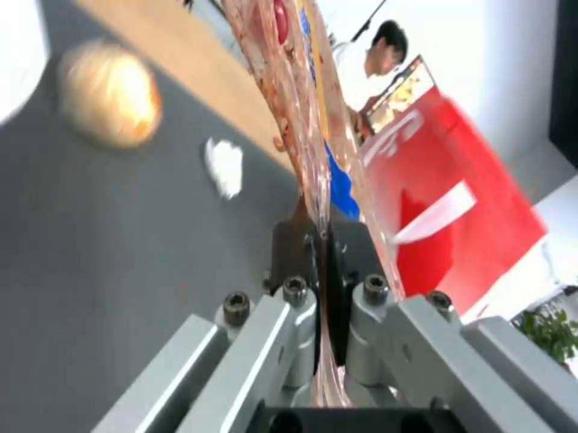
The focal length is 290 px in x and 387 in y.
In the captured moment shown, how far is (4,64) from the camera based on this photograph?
5.72 inches

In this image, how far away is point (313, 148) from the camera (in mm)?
134

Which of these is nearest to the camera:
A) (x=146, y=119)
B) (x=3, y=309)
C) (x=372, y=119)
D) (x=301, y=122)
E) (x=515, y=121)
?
(x=301, y=122)

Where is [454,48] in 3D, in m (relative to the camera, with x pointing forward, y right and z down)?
(3.748, 2.117, -1.620)

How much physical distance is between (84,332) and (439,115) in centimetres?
40.7

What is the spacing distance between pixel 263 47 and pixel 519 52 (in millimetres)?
5336

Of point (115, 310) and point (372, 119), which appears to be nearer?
point (115, 310)

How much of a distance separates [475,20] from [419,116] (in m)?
4.197

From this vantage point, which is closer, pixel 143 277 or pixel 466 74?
pixel 143 277

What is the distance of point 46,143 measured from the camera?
0.242 meters

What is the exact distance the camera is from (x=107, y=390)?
194 millimetres

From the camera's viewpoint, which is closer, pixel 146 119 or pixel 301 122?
pixel 301 122

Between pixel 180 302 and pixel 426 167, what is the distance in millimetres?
304

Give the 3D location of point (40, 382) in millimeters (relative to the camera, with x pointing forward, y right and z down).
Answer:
(172, -149, 75)

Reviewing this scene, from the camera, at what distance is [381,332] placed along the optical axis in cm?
9.0

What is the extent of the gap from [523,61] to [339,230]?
18.009 feet

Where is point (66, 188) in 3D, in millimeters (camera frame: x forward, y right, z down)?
(237, -184, -17)

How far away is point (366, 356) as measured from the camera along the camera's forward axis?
0.096 meters

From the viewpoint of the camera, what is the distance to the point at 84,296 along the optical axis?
0.693 feet

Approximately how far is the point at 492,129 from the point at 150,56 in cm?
578.6

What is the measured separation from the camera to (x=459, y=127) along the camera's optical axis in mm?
347

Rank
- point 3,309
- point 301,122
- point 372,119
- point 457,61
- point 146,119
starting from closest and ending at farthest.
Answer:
point 301,122 < point 3,309 < point 146,119 < point 372,119 < point 457,61

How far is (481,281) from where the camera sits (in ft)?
1.064
